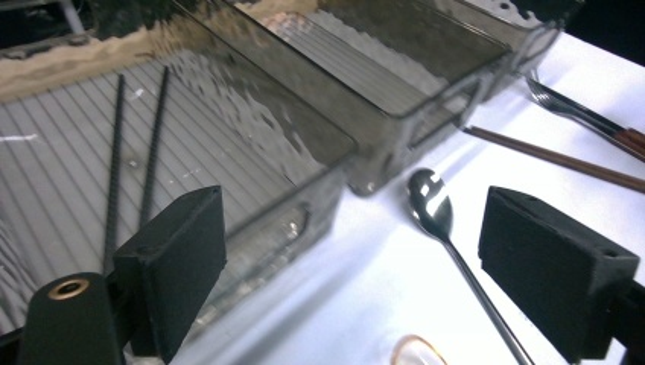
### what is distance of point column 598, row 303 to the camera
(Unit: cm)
Approx. 6.3 centimetres.

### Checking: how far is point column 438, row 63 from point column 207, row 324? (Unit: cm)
Approx. 28.5 centimetres.

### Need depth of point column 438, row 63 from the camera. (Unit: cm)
Approx. 30.7 centimetres.

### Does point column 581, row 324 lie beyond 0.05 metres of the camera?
Yes.

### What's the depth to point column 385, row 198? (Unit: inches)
Approx. 9.5 inches.

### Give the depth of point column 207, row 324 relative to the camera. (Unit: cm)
Approx. 16.8 centimetres.

